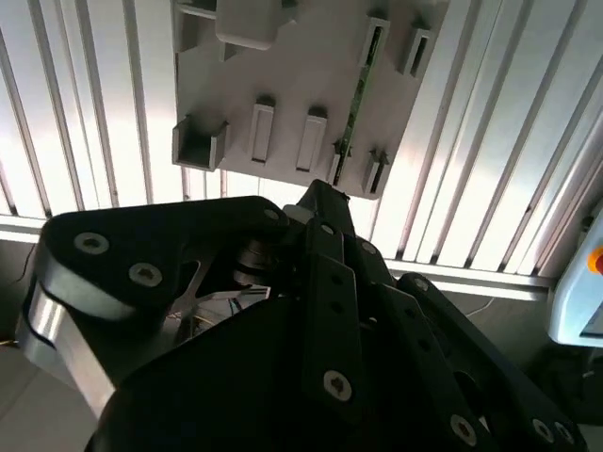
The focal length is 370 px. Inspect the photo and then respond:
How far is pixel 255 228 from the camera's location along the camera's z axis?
4.27 inches

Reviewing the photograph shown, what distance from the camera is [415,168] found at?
1.200ft

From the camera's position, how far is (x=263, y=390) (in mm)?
66

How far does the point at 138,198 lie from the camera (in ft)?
1.310

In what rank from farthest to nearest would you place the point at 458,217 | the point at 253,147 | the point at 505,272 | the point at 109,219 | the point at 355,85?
the point at 505,272 > the point at 458,217 > the point at 253,147 > the point at 355,85 > the point at 109,219

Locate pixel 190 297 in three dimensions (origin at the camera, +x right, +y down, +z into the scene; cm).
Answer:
(-2.9, 2.0, 10.0)

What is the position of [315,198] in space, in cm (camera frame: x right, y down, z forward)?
(0.6, -1.0, 15.6)

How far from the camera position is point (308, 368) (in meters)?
0.066

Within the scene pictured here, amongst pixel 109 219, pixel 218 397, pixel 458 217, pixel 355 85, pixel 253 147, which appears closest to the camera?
pixel 218 397

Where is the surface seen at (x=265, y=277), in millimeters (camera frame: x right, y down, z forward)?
(-11, 17, 114)

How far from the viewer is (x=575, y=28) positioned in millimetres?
297

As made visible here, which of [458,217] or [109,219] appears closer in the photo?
[109,219]

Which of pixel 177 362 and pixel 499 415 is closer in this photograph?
pixel 177 362

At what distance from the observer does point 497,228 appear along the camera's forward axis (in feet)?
1.306

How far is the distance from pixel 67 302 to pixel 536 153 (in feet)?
1.306

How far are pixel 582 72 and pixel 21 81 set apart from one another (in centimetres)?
49.6

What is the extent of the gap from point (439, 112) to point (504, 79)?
2.28 inches

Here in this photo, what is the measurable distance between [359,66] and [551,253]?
0.983ft

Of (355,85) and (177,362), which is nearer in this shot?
(177,362)

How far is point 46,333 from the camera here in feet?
0.253

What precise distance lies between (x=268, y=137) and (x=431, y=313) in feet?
0.851

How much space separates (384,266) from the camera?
0.125m

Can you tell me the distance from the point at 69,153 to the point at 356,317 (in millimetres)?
393
